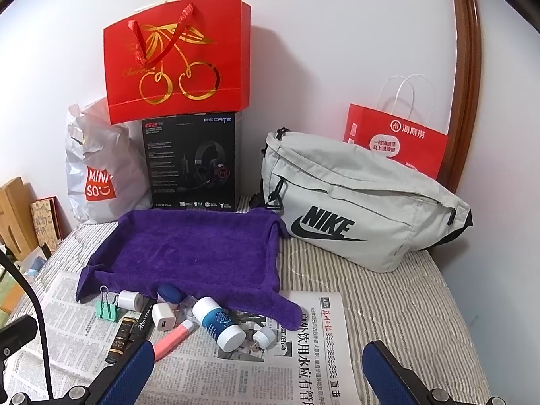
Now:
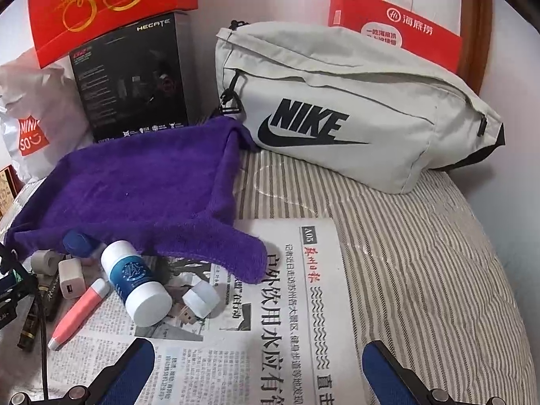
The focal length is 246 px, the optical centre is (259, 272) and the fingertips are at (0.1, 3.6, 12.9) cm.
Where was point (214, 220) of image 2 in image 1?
[273, 292]
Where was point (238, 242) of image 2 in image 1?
[285, 306]
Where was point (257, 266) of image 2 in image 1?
[296, 320]
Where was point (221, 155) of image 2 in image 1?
[266, 241]
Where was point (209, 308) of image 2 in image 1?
[269, 343]
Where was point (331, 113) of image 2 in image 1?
[343, 220]
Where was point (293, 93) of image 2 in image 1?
[319, 202]
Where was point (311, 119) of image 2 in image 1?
[330, 222]
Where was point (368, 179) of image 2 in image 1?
[365, 264]
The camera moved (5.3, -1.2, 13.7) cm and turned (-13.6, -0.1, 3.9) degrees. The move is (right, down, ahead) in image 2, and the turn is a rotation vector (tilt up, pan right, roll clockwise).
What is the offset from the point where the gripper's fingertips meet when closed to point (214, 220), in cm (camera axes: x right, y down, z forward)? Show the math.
Match in image 1: (273, 292)
Lens distortion: small
With the camera's turn undone = (273, 292) rotated by (13.6, 0.1, -3.9) degrees = (273, 232)
Disparity in x = 273 - 214 = 59 px
Pixels from centre = 273 - 259 = 14 px
Depth = (focal length * move right - pixels from centre * move ahead) / disparity = (246 * 5.3 - 14 * 13.7) / 59 = (1303.8 - 191.8) / 59 = 1112 / 59 = 18.8 cm
Right of the camera: about -3.6 cm
Down from the camera: about -4.0 cm
Offset = (right, down, depth) - fingertips = (-3.6, -4.0, 18.8) - (0.1, 3.6, 12.9) = (-3.7, -7.6, 5.9) cm
Between the fingers? no
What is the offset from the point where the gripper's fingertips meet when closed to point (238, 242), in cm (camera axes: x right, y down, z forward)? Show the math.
Match in image 1: (285, 306)
Lens distortion: small
With the camera's turn undone = (285, 306) rotated by (13.6, 0.1, -3.9) degrees = (286, 245)
Disparity in x = 286 - 238 = 48 px
Pixels from centre = 286 - 259 = 27 px
Depth = (focal length * move right - pixels from centre * move ahead) / disparity = (246 * 5.3 - 27 * 13.7) / 48 = (1303.8 - 369.9) / 48 = 933.9 / 48 = 19.5 cm
Right of the camera = (x - centre x) * depth / focal length = (238 - 259) * 19.5 / 246 = -1.7 cm
Down from the camera = (y - centre y) * depth / focal length = (242 - 272) * 19.5 / 246 = -2.4 cm
Offset = (right, down, depth) - fingertips = (-1.7, -2.4, 19.5) - (0.1, 3.6, 12.9) = (-1.8, -6.0, 6.6) cm
Between the fingers? no
